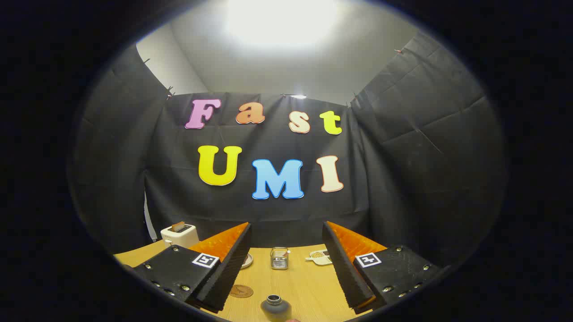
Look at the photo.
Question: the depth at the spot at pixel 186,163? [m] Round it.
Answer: 0.87

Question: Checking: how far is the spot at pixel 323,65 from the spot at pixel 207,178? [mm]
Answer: 2657

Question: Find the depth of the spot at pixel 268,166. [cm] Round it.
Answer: 93

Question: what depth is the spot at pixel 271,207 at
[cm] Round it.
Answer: 86

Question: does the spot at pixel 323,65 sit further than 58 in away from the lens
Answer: yep

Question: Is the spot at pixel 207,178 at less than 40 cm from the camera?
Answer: nope

